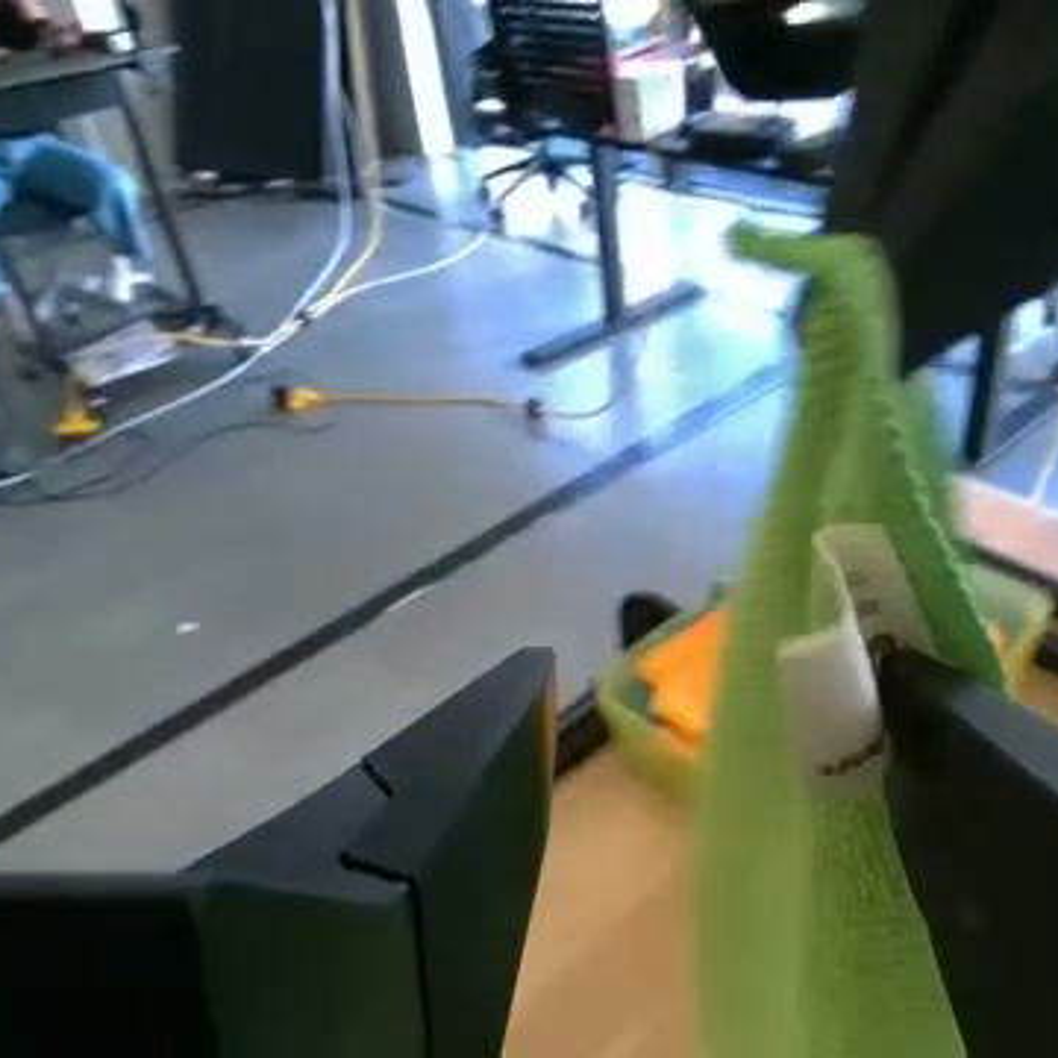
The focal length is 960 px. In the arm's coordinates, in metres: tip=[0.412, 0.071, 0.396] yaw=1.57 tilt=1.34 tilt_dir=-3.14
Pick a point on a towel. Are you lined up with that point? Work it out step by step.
Towel: pixel (844, 589)
Where the gripper would land if it went straight down: (719, 768)
Offset right in the image: about 0.013 m
Offset up in the image: about 0.003 m
Image right, in the arm's axes = (cos(yaw), sin(yaw)) = (cos(1.57), sin(1.57)) = (0.001, 1.000)
Image up, in the arm's axes = (-sin(yaw), cos(yaw)) = (-1.000, 0.001)
Move = offset right * image right + offset up * image up = 0.013 * (0.001, 1.000) + 0.003 * (-1.000, 0.001) = (-0.003, 0.013) m
Goal = tip + move = (0.412, 0.071) + (-0.003, 0.013) = (0.409, 0.084) m
Distance to move = sqrt((-0.003)^2 + 0.013^2) = 0.013 m
Lined up (within 0.02 m)? 0.013 < 0.02, so yes
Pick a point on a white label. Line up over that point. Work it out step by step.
White label: pixel (830, 695)
Where the gripper would land if it went straight down: (719, 768)
Offset right in the image: about 0.010 m
Offset up in the image: about -0.007 m, after correcting for the viewing angle (in raw pixels, the point is above the landing spot)
Image right, in the arm's axes = (cos(yaw), sin(yaw)) = (cos(1.57), sin(1.57)) = (0.001, 1.000)
Image up, in the arm's axes = (-sin(yaw), cos(yaw)) = (-1.000, 0.001)
Move = offset right * image right + offset up * image up = 0.010 * (0.001, 1.000) + (-0.007) * (-1.000, 0.001) = (0.007, 0.010) m
Goal = tip + move = (0.412, 0.071) + (0.007, 0.010) = (0.419, 0.081) m
Distance to move = sqrt(0.007^2 + 0.010^2) = 0.012 m
Lined up before the move (within 0.02 m)? 0.012 < 0.02, so yes
